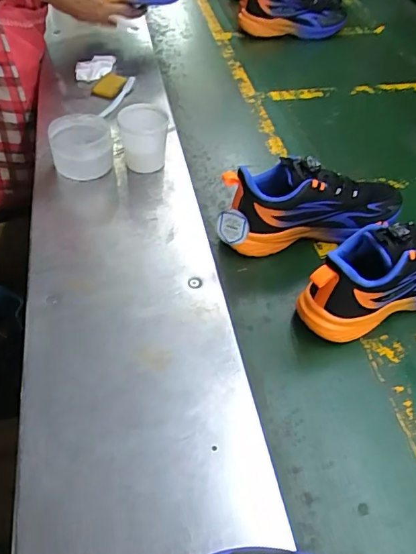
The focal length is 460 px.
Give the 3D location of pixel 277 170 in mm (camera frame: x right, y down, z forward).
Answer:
(90, -137, 601)

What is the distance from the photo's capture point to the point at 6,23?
825mm

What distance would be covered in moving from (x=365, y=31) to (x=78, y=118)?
33.25 inches

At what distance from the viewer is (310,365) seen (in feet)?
1.787

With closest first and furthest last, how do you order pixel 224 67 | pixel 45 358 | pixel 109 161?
pixel 45 358
pixel 109 161
pixel 224 67

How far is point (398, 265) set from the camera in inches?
20.05

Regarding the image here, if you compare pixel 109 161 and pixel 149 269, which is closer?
pixel 149 269

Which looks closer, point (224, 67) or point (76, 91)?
point (76, 91)

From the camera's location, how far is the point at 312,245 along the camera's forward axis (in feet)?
2.155

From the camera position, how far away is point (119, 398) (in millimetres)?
483

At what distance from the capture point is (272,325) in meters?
0.573

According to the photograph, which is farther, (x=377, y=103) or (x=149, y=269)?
(x=377, y=103)

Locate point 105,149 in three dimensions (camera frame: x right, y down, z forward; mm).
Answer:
(-154, -190, 690)

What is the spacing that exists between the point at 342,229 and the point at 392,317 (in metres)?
0.141

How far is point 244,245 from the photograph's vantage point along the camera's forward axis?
2.072 feet

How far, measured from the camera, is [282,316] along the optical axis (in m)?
0.582

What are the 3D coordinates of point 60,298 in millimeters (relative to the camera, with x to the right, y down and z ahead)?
(-180, 26, 561)

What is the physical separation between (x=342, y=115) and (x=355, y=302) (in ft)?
1.770

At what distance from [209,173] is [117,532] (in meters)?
0.544

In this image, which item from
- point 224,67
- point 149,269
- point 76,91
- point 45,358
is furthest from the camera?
point 224,67

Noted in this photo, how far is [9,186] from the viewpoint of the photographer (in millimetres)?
1019

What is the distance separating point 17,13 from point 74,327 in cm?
63.4

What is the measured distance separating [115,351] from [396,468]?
31.6 cm
